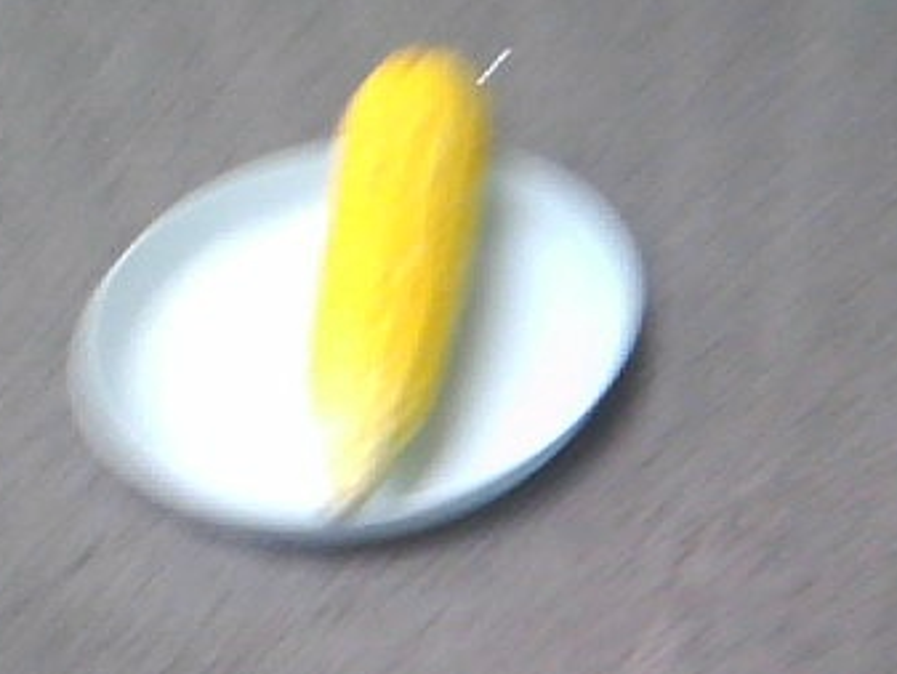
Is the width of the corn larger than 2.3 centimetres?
yes
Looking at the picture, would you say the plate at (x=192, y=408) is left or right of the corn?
left
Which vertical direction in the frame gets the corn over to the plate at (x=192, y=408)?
down
